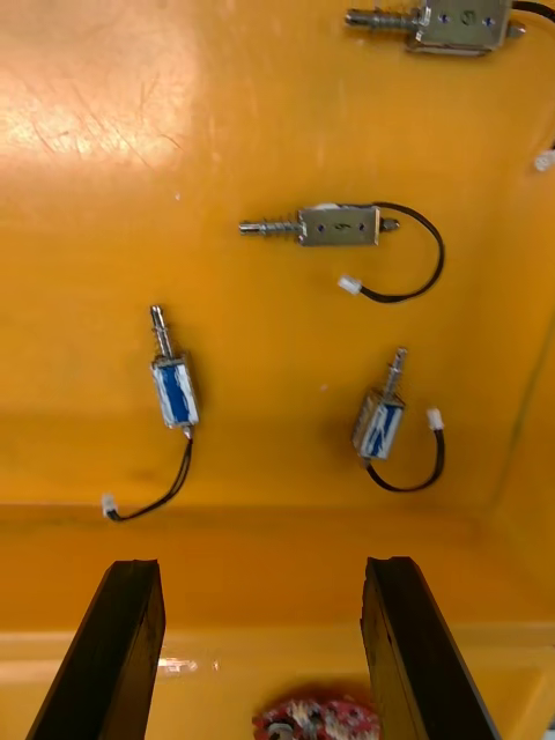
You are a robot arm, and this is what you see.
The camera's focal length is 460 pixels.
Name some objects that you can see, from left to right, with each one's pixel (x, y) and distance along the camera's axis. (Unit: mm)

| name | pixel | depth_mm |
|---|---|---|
| small metal solenoid | [171, 376] | 190 |
| small metal solenoid | [323, 224] | 169 |
| small metal solenoid | [379, 416] | 206 |
| small metal solenoid | [459, 28] | 149 |

